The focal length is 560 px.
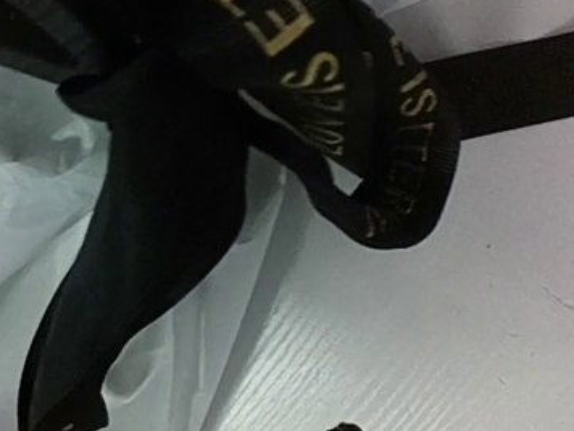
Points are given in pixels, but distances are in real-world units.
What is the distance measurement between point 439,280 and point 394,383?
37mm

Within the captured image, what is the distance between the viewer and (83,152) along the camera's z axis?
0.395 ft

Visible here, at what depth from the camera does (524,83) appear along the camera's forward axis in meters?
0.16

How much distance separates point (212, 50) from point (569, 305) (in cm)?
13.9

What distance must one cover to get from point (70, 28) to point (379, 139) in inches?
2.49

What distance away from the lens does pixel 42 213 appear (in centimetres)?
12.0

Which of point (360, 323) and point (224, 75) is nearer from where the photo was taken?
point (224, 75)

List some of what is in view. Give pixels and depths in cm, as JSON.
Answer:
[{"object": "ribbon", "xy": [334, 46], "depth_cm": 9.6}]

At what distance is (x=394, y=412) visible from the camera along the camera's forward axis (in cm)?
17.8

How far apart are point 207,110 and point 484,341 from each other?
4.80 inches

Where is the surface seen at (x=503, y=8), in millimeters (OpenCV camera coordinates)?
(69, -62, 156)

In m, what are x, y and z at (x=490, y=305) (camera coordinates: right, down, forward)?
(0.065, 0.029, 0.169)

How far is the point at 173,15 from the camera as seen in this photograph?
0.09 metres

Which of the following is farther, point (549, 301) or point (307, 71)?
point (549, 301)

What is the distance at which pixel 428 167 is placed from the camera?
0.390 feet

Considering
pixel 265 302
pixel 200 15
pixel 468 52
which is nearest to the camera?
pixel 200 15

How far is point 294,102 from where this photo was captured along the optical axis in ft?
0.33

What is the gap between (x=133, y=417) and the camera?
147 millimetres
